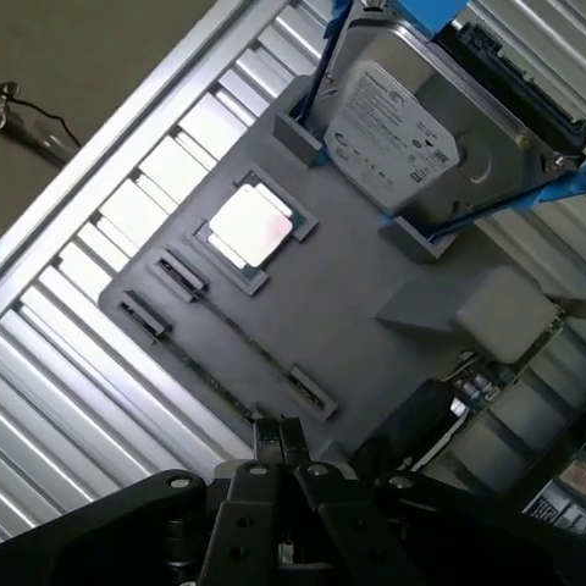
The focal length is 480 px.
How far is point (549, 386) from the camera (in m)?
0.322
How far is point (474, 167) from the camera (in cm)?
20.0
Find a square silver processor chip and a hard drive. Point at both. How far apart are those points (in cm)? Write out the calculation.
Square silver processor chip: at (252, 226), depth ≈ 30.0 cm
Hard drive: at (393, 122), depth ≈ 21.6 cm
Difference across the image ≈ 7.1 cm
Depth difference = 30.0 − 21.6 = 8.4 cm
Straight-line distance = √(difference across the image² + depth difference²) = √(7.1² + 8.4²) = 11.0 cm
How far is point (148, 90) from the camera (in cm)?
32.4
